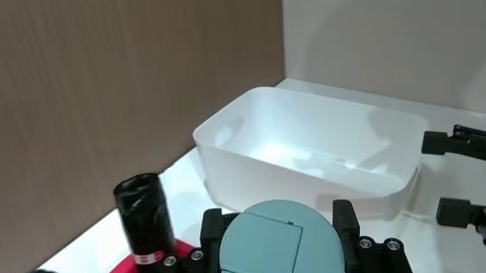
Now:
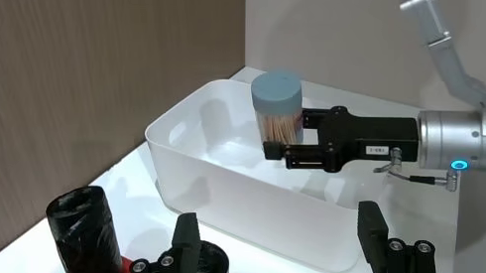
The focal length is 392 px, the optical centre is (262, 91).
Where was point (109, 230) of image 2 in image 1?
[164, 211]
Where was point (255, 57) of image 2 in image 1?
[296, 67]
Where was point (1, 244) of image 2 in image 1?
[75, 233]
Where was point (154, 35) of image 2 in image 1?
[201, 49]
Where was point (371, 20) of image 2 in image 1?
[406, 25]
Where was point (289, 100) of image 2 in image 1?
moved
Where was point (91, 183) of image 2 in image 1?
hidden
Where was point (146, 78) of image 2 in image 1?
[195, 88]
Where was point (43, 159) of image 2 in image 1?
[108, 159]
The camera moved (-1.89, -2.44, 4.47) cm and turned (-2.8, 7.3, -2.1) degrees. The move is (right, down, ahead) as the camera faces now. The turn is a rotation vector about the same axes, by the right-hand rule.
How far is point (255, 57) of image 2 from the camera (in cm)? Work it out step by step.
Match in image 1: (296, 67)
Lens distortion: small
Corrected for the turn = (296, 67) rotated by (2.8, -7.3, 2.1) degrees = (247, 48)
Disparity in y = 48 - 57 = -9 px, too small to triangulate
Depth by eye ≈ 92.7 cm
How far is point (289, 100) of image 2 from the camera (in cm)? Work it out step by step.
Match in image 1: it moved, so can't triangulate
Depth by eye ≈ 38.7 cm
